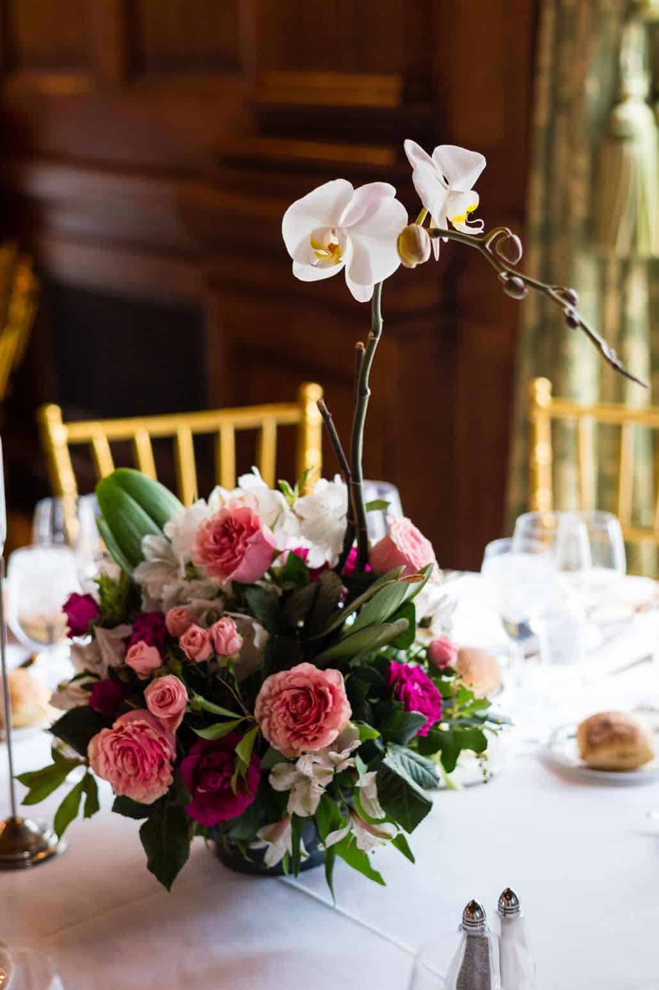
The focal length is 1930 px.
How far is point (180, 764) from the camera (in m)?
1.744
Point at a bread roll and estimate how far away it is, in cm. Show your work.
Location: (615, 742)
Endpoints: (577, 736), (653, 749)
Apparent size = √((653 - 577)² + (749 - 736)²) = 77 px
Real size ≈ 8.1 cm
Distance from the camera = focal length × real size / apparent size = 1930 × 8.1 / 77 = 203.0 cm
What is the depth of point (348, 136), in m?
3.937
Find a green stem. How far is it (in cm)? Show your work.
Location: (360, 431)
Endpoints: (356, 569), (378, 282)
Apparent size = √((378 - 356)² + (569 - 282)²) = 288 px
Real size ≈ 26.3 cm
Distance from the camera = focal length × real size / apparent size = 1930 × 26.3 / 288 = 176.2 cm
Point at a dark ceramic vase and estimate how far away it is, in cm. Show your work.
Location: (258, 855)
Endpoints: (217, 855), (322, 852)
Apparent size = √((322 - 217)² + (855 - 852)²) = 105 px
Real size ≈ 10.2 cm
Distance from the camera = focal length × real size / apparent size = 1930 × 10.2 / 105 = 187.5 cm
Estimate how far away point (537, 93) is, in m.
3.536
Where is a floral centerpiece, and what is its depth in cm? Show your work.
Location: (281, 611)
Endpoints: (168, 884), (441, 148)
Apparent size = √((441 - 168)² + (884 - 148)²) = 785 px
Real size ≈ 71.7 cm
Distance from the camera = focal length × real size / apparent size = 1930 × 71.7 / 785 = 176.3 cm
